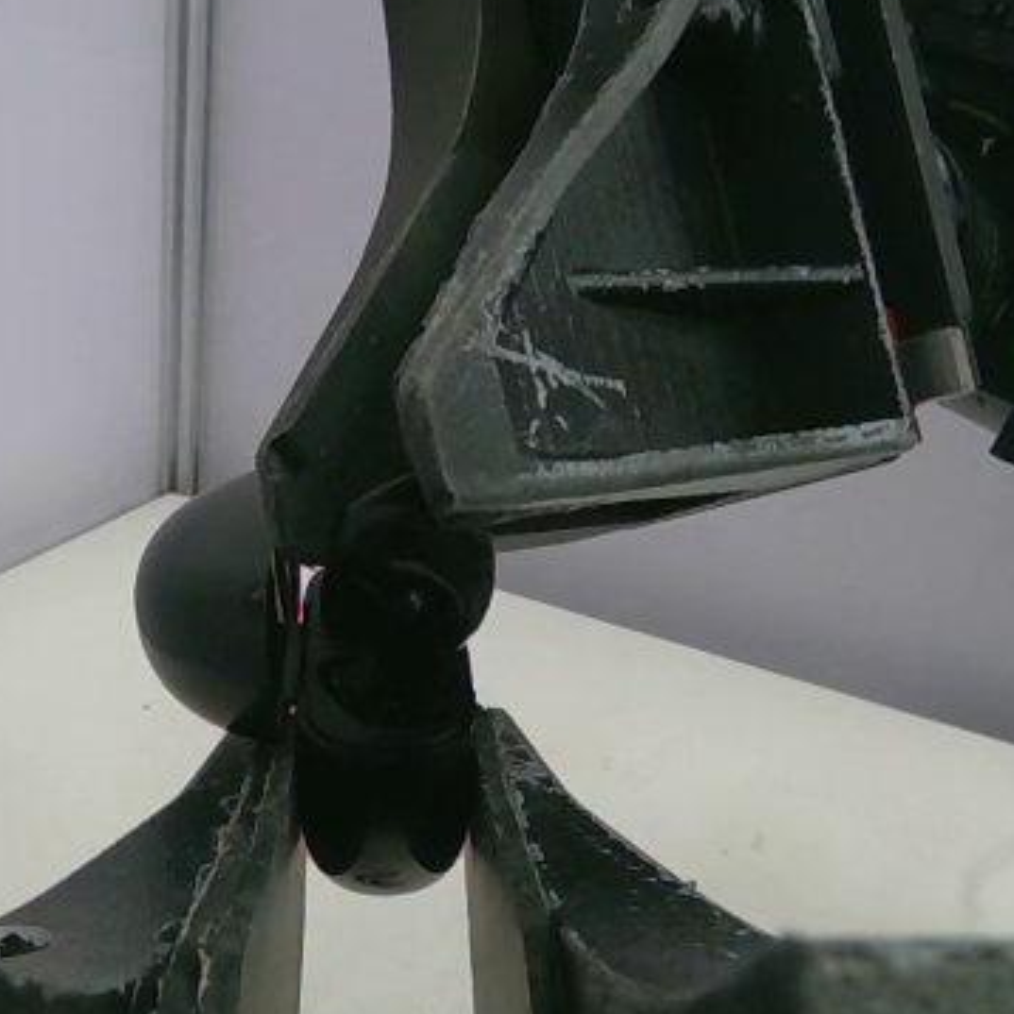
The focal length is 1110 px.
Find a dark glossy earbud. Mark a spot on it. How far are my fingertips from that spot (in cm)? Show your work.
Where the fingertips would meet: at (390, 735), depth ≈ 14.9 cm
Dark glossy earbud: at (208, 576), depth ≈ 12.4 cm
Forward = object depth − fingertip depth = 12.4 − 14.9 = -2.5 cm
Right of the fingertips ≈ -2.0 cm
Down from the fingertips ≈ -2.1 cm
Distance = √(forward² + right² + down²) = √((-2.5)² + (-2.0)² + (-2.1)²) = 3.8 cm
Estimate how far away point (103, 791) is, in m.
0.582
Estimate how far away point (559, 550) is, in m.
0.857
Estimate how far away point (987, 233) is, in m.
0.220
